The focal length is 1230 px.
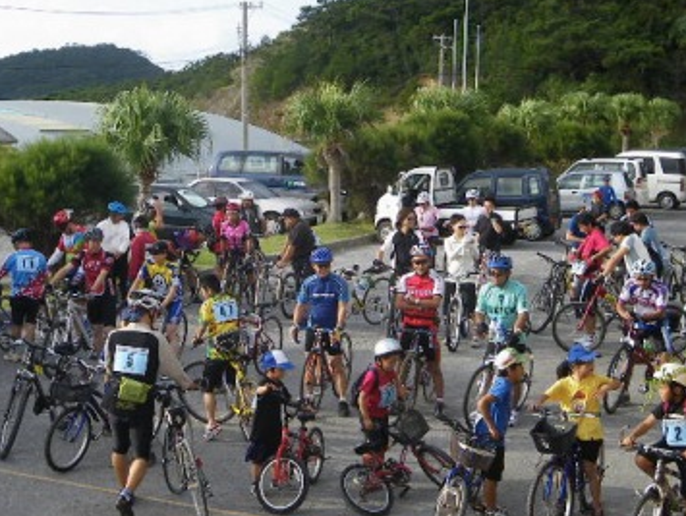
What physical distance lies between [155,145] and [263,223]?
13.7 feet

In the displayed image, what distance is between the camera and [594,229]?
1574cm

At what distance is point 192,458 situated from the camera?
9.34 m

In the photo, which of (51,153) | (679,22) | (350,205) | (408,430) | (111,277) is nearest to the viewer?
(408,430)

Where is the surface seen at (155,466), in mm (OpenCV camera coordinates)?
(-1650, 1838, 10791)

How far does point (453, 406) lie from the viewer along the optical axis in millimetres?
13128

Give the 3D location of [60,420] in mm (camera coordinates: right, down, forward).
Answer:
(-2441, 1405, 10618)

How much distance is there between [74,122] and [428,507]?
180ft

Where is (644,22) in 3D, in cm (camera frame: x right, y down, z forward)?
(1908, -1490, 7830)

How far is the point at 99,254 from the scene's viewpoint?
14514 millimetres

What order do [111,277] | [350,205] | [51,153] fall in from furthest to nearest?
[350,205] → [51,153] → [111,277]

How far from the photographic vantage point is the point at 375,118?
35128 millimetres

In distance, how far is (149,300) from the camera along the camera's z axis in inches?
505

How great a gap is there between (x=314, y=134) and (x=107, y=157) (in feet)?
36.2

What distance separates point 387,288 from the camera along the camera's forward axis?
18.1 m

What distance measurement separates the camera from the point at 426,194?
28848 mm

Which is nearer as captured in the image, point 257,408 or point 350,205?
point 257,408

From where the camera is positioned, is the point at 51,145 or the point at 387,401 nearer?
the point at 387,401

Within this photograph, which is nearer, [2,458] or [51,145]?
[2,458]

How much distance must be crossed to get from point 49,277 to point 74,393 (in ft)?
15.7

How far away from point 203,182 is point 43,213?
12.4 m

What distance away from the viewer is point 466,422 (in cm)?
1158

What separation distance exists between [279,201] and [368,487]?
22785mm
